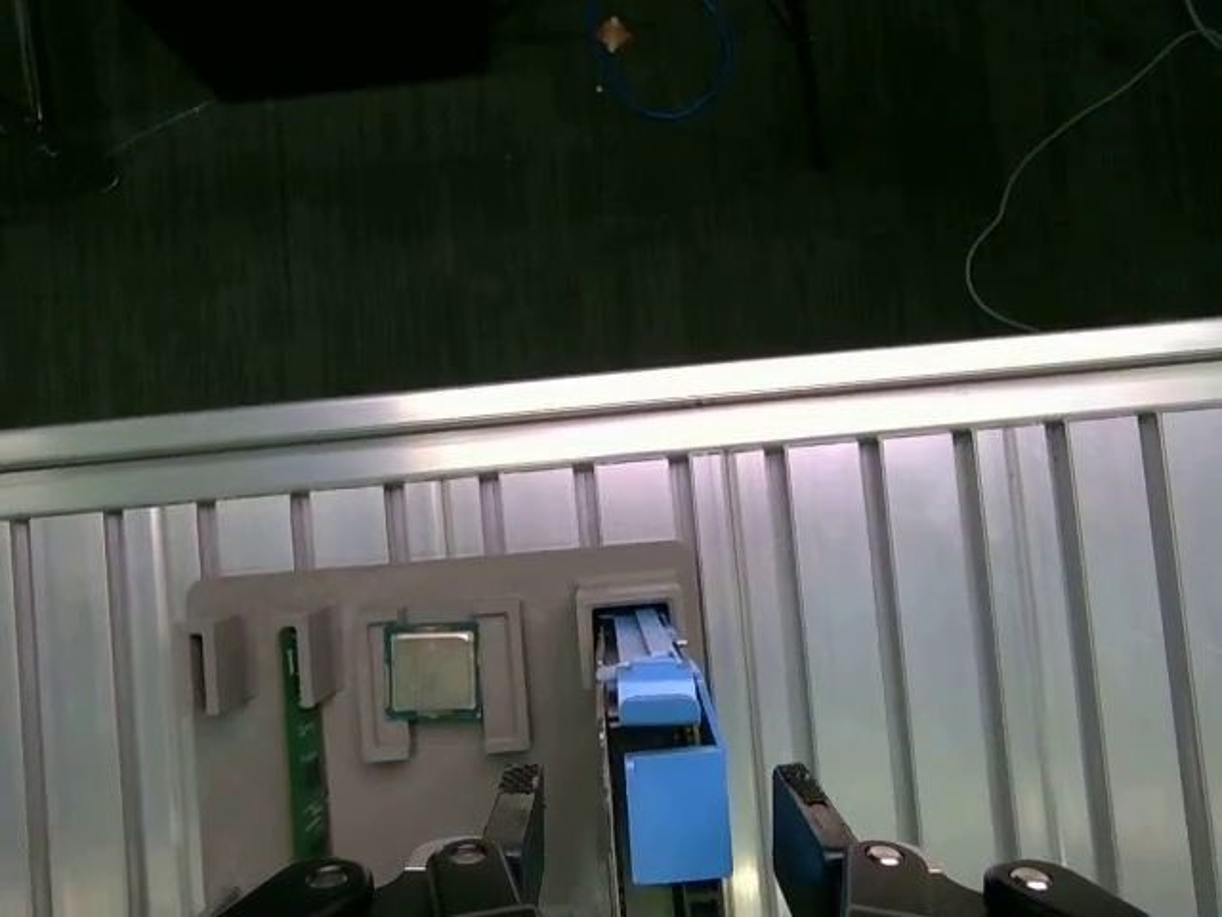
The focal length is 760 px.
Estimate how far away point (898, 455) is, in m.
0.314
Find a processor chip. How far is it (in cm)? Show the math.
Position in the image: (430, 658)
Edges: (431, 626), (434, 717)
Span in the image = sqrt((434 - 431)^2 + (717 - 626)^2) = 91 px
Real span ≈ 3.5 cm
Depth = focal length * real span / span in the image = 760 * 3.5 / 91 = 29.2 cm
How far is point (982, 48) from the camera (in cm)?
117.7
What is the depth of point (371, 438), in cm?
31.3
